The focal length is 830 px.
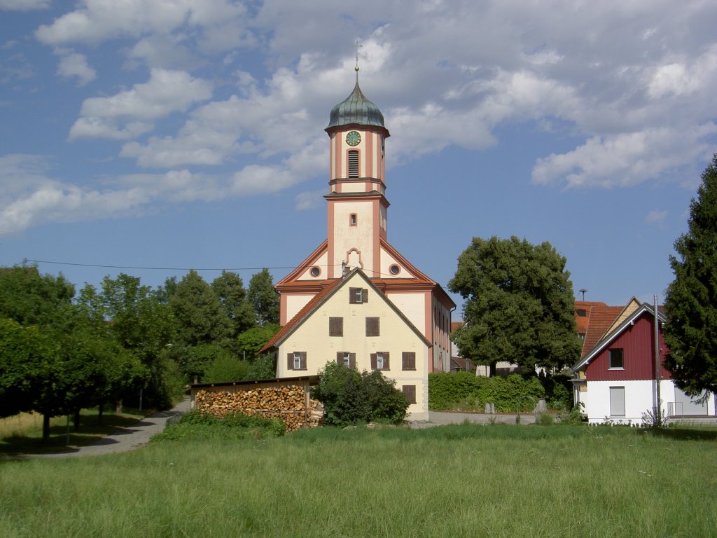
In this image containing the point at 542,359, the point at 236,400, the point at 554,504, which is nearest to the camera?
the point at 554,504

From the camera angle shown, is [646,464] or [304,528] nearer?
[304,528]

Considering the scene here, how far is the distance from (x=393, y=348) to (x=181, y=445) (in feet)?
70.9

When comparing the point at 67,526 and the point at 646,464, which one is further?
the point at 646,464

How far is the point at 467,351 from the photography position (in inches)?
2288

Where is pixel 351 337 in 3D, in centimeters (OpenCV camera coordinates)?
(-41, 381, 4631)

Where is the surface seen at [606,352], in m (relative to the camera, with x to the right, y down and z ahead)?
(12.80, 4.32, 42.81)

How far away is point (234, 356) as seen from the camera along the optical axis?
236 feet

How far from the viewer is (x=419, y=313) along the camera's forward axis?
5906 cm

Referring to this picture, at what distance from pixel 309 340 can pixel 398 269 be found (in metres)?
15.0

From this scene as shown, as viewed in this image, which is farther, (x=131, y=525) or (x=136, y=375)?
(x=136, y=375)

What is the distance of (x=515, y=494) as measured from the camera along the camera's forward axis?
1307 centimetres

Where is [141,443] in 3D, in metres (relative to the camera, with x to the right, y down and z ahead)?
(-8.24, 6.62, 31.45)

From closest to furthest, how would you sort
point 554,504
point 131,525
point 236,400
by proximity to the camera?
point 131,525 < point 554,504 < point 236,400

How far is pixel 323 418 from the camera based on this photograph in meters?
35.8

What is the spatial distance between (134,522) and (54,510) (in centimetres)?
186

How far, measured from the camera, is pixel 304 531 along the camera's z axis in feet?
33.7

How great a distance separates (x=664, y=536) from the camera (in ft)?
33.2

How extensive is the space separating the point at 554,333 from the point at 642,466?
132 feet

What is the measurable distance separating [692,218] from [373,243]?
110ft

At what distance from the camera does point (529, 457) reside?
20.5m

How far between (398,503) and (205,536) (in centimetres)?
320

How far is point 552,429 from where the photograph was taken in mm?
29156
